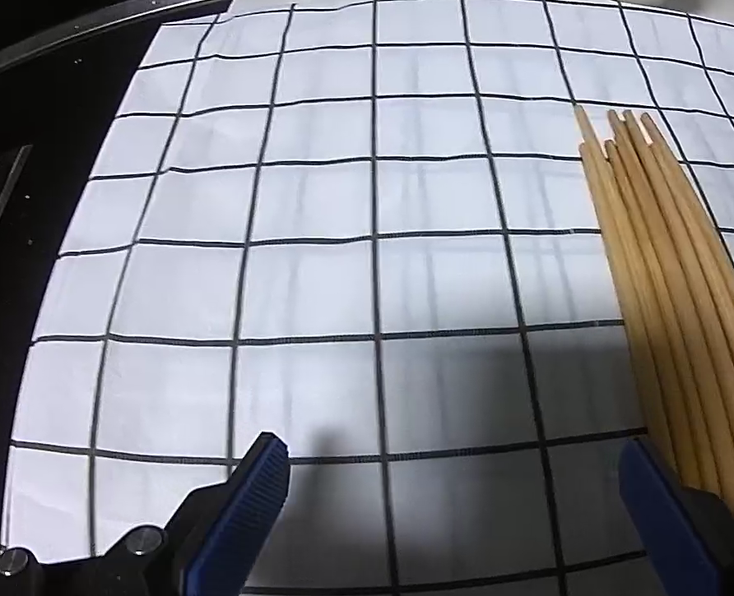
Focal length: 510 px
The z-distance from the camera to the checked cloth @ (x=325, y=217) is 7.3 inches.
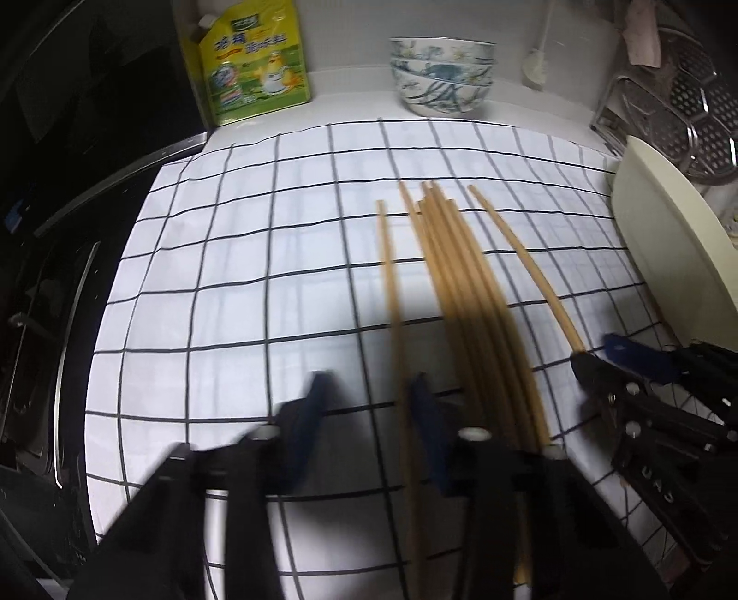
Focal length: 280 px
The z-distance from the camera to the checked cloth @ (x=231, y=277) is 6.1 inches.
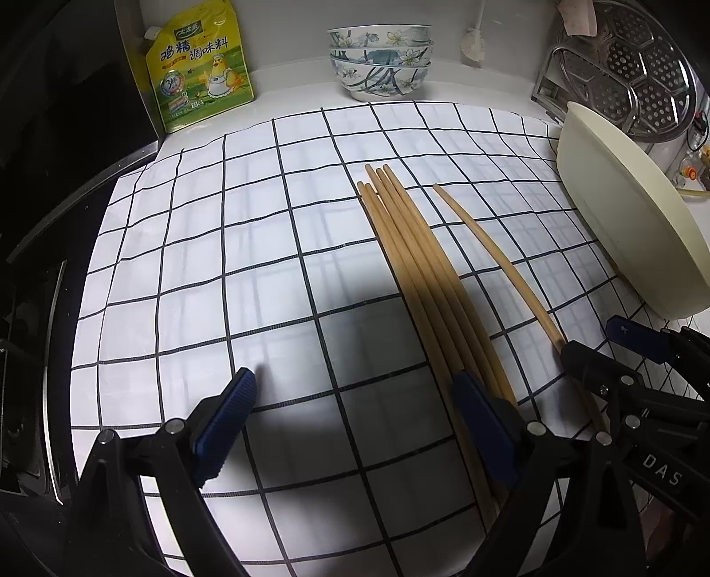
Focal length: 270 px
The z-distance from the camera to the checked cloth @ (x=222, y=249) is 6.0 inches.
